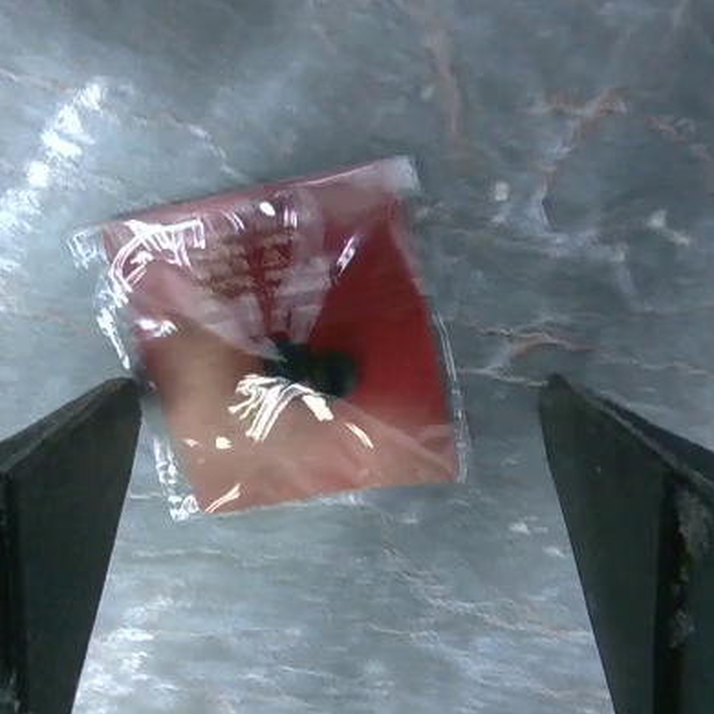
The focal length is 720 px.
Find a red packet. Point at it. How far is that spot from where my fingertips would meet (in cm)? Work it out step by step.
Where the fingertips would meet: at (337, 396), depth ≈ 14.9 cm
Red packet: at (268, 308), depth ≈ 14.3 cm
Forward = object depth − fingertip depth = 14.3 − 14.9 = -0.6 cm
Right of the fingertips ≈ -1.4 cm
Down from the fingertips ≈ -1.8 cm
Total distance = √(forward² + right² + down²) = √((-0.6)² + (-1.4)² + (-1.8)²) = 2.4 cm
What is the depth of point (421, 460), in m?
0.155
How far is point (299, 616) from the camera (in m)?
0.175
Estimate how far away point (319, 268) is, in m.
0.141
